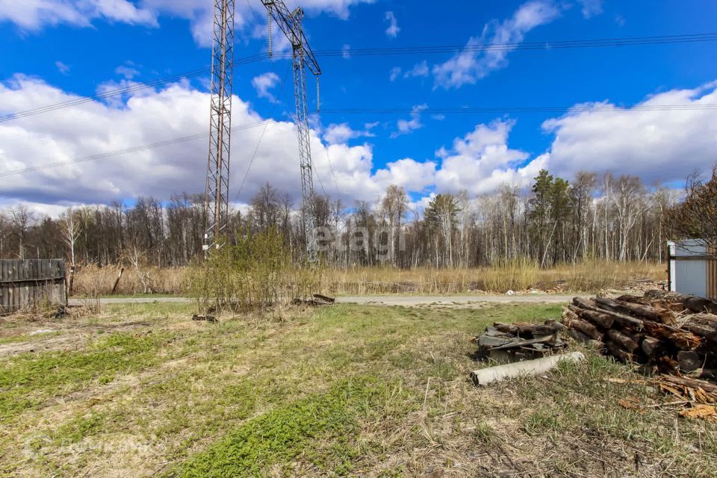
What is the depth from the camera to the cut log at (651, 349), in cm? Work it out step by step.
Opposite edges: (640, 347), (664, 348)
Actual size across the line of sight ~ 28.9 cm
Apparent size = sqrt((664 - 640)**2 + (348 - 347)**2) = 24 px
Focal length ~ 310 px
Depth = focal length * actual size / apparent size = 310 * 28.9 / 24 = 373.3 cm
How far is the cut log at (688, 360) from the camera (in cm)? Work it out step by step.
Opposite edges: (677, 361), (701, 361)
Actual size across the line of sight ~ 27.1 cm
Apparent size = 701 - 677 = 24 px
Depth = focal length * actual size / apparent size = 310 * 27.1 / 24 = 350.0 cm
